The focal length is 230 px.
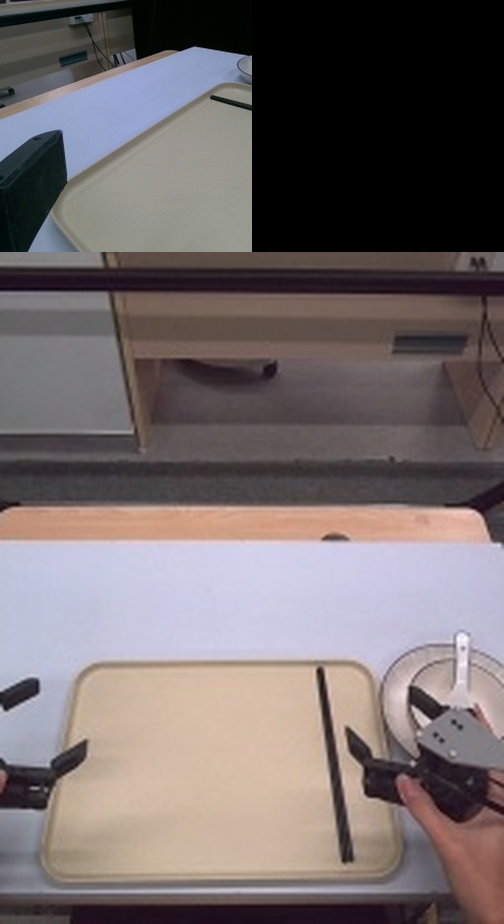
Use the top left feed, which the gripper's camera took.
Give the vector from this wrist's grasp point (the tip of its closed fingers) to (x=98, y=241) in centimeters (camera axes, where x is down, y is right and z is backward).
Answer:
(8.9, -4.1, -8.0)

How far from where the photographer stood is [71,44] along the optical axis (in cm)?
145.0

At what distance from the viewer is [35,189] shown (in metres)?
0.074

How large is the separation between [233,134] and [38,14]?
3.299 ft

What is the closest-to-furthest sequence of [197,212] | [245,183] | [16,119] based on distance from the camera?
1. [197,212]
2. [245,183]
3. [16,119]

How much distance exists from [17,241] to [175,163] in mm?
215

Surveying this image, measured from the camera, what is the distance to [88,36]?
1489 millimetres

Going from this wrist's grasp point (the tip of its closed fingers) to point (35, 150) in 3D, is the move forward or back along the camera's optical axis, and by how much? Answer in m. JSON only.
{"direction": "back", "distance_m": 0.033}

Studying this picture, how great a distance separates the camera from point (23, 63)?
4.386 feet

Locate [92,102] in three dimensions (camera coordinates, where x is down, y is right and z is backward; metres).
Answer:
(-0.043, -0.061, -0.421)

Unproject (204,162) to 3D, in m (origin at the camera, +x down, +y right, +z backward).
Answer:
(0.042, 0.090, -0.257)

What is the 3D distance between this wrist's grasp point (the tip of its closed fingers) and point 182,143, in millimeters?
187

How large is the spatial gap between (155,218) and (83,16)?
1.454 metres

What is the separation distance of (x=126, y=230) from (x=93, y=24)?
4.885 feet

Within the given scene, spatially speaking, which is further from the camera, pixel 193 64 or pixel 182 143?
pixel 193 64

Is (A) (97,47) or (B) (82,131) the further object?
(A) (97,47)

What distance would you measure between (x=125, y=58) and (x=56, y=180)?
5.682 ft

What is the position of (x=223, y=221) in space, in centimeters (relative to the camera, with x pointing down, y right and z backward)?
(8.3, 8.5, -19.3)

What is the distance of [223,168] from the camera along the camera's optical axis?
245 millimetres

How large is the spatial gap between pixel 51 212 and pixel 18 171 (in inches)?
6.48

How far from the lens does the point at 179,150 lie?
11.01 inches

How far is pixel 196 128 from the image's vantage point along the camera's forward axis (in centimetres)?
31.5

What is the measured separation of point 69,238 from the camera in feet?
0.615

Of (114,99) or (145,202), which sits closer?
(145,202)

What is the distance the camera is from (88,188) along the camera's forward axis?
0.243 meters

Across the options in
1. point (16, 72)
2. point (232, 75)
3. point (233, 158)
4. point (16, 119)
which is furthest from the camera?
point (16, 72)

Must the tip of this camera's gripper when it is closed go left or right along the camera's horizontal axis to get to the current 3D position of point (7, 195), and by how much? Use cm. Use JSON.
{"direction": "left", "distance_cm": 4.8}
